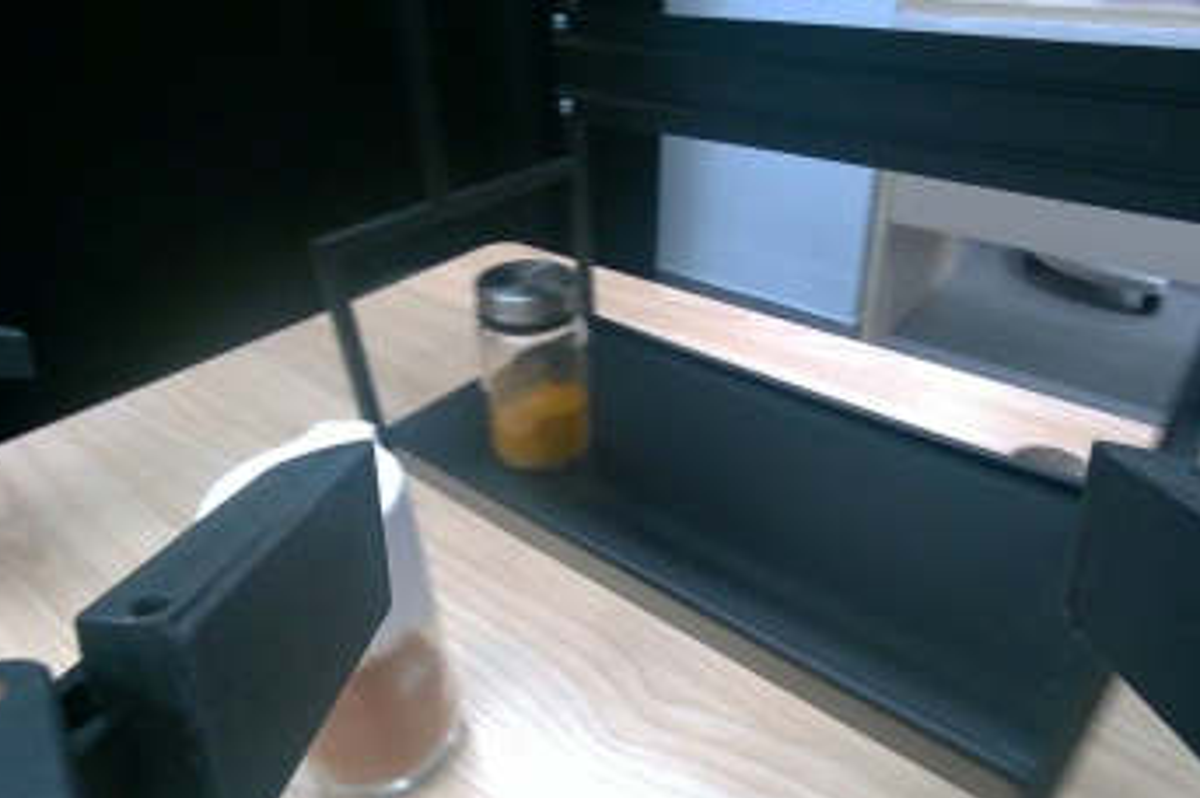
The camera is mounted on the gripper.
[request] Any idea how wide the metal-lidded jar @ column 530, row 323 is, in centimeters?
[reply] 5.5 centimeters.
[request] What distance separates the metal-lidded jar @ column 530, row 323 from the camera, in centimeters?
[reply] 39.0 centimeters.
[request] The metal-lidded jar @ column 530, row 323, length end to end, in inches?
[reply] 4.7 inches.
